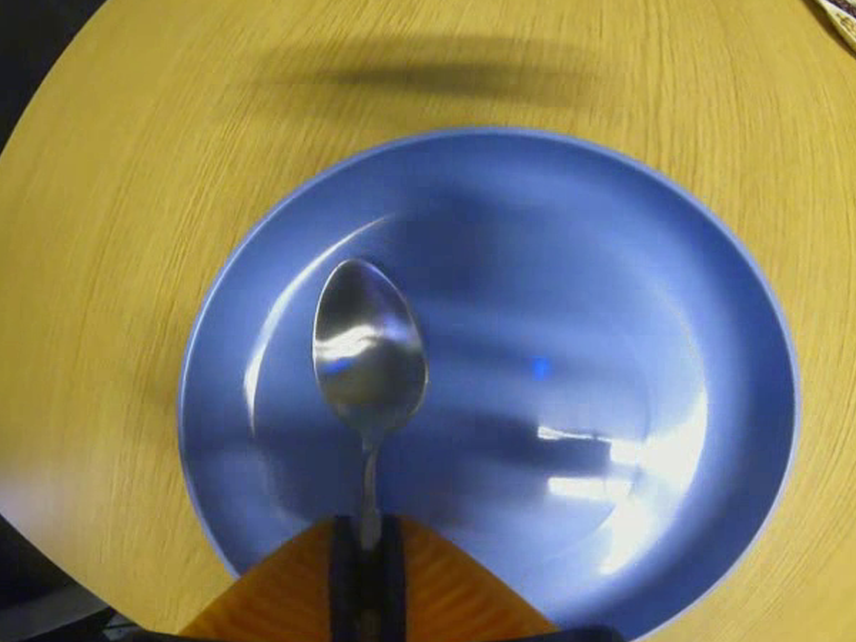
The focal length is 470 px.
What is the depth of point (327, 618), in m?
0.082
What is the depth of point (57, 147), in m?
0.245
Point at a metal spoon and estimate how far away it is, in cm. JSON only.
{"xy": [370, 364], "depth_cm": 15.5}
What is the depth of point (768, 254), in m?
0.129
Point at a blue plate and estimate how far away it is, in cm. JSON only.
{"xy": [585, 457], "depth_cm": 14.0}
